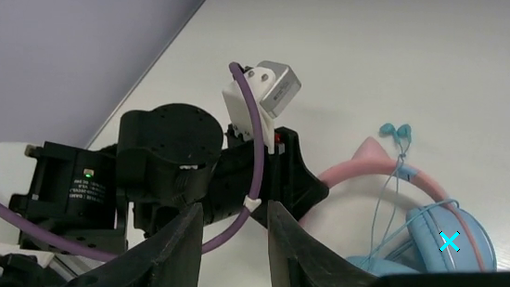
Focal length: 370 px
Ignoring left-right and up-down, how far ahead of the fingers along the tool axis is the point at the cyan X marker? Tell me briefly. Still 7.0 centimeters.
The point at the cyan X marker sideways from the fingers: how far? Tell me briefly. Roughly 18.1 centimeters right.
